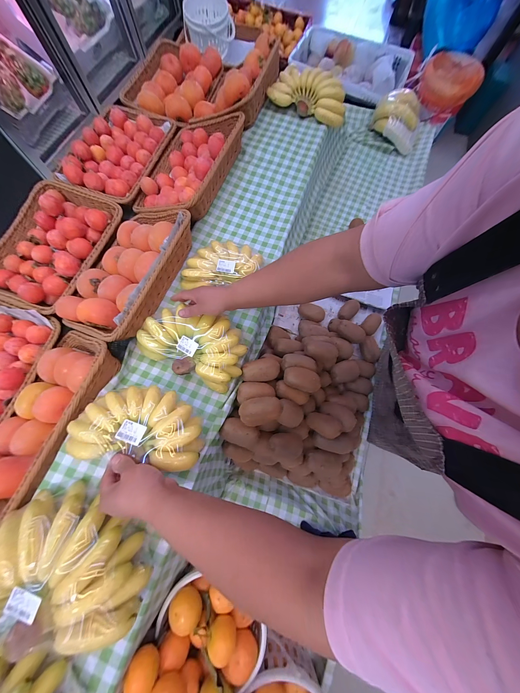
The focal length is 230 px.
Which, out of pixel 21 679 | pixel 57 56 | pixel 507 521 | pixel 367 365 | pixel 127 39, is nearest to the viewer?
pixel 507 521

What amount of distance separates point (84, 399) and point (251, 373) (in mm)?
307

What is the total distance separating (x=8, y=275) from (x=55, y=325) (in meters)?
0.175

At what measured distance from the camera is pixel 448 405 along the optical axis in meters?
0.217

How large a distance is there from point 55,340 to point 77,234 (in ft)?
0.825

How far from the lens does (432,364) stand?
264 millimetres

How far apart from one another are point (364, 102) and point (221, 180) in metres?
0.747

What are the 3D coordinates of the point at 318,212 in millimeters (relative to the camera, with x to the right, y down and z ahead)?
(201, -462, 795)

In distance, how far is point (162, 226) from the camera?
505mm

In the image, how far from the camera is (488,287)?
0.198 m

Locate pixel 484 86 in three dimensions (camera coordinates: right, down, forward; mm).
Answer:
(1183, -1368, 1211)

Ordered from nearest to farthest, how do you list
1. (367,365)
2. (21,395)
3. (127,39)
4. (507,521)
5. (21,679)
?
(507,521), (21,679), (21,395), (367,365), (127,39)

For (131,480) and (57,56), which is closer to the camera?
(131,480)

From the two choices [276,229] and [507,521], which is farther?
[276,229]

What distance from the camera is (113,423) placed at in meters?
0.374

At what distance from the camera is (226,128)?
614 mm

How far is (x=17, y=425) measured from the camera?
0.458 metres

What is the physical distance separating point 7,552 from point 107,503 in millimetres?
154

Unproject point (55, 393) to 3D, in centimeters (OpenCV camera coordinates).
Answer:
(-40.7, 9.4, 45.8)

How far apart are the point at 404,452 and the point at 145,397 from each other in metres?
0.530

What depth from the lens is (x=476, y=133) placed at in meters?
1.302

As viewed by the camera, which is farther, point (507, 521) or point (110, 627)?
point (110, 627)

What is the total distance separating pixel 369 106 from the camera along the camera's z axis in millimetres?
872
